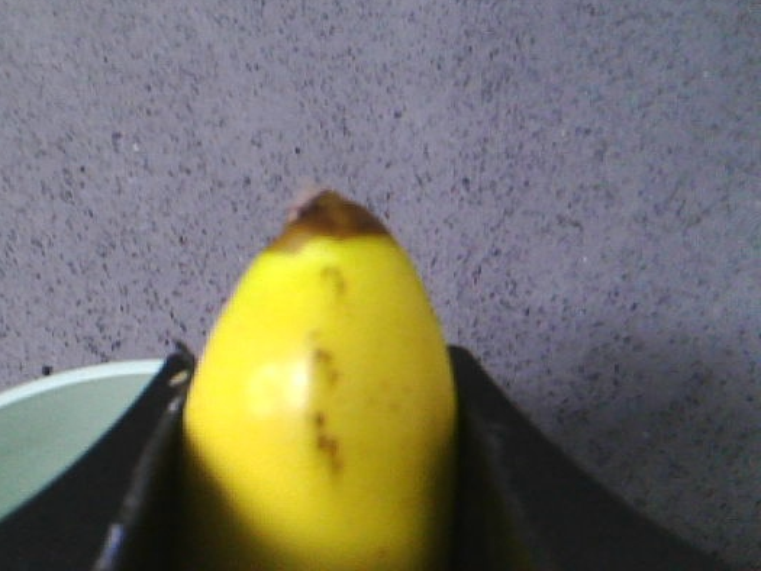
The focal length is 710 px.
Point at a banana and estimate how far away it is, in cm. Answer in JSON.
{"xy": [318, 447], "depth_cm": 7.9}
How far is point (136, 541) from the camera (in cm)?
6.9
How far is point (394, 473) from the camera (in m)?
0.081
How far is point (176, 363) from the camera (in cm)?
10.5
